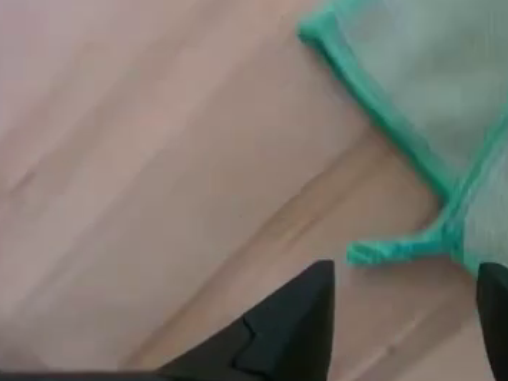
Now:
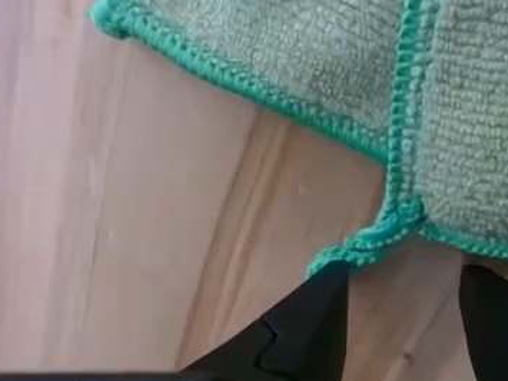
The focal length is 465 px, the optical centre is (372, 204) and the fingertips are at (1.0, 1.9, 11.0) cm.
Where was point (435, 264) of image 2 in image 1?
[441, 283]
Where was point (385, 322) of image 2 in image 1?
[379, 320]
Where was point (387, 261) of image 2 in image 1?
[405, 272]
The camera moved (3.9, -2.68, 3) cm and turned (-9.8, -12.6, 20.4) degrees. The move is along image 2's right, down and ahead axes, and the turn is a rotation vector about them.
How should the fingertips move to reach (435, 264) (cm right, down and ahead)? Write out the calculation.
Match in image 1: (441, 283)
Lens distortion: small
With the camera's turn undone = (441, 283) rotated by (9.8, 12.6, -20.4) degrees = (558, 157)
Parallax in x = 558 - 435 = 123 px
Pixels from centre = 558 - 372 = 186 px
Depth = (focal length * move right - pixels from centre * move ahead) / parallax = (465 * 3.9 - 186 * 3) / 123 = (1813.5 - 558) / 123 = 1255.5 / 123 = 10.2 cm
Right of the camera = (x - centre x) * depth / focal length = (435 - 372) * 10.2 / 465 = 1.4 cm
Down from the camera = (y - centre y) * depth / focal length = (264 - 204) * 10.2 / 465 = 1.3 cm
Offset = (right, down, depth) - fingertips = (1.4, 1.3, 10.2) - (1.0, 1.9, 11.0) = (0.4, -0.6, -0.8) cm
Between the fingers? yes
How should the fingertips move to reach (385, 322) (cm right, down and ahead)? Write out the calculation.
Match in image 1: (379, 320)
Lens distortion: small
With the camera's turn undone = (379, 320) rotated by (9.8, 12.6, -20.4) degrees = (507, 214)
Parallax in x = 507 - 385 = 122 px
Pixels from centre = 507 - 372 = 135 px
Depth = (focal length * move right - pixels from centre * move ahead) / parallax = (465 * 3.9 - 135 * 3) / 122 = (1813.5 - 405) / 122 = 1408.5 / 122 = 11.5 cm
Right of the camera = (x - centre x) * depth / focal length = (385 - 372) * 11.5 / 465 = 0.3 cm
Down from the camera = (y - centre y) * depth / focal length = (322 - 204) * 11.5 / 465 = 2.9 cm
Offset = (right, down, depth) - fingertips = (0.3, 2.9, 11.5) - (1.0, 1.9, 11.0) = (-0.7, 1.0, 0.5) cm
Between the fingers? maybe
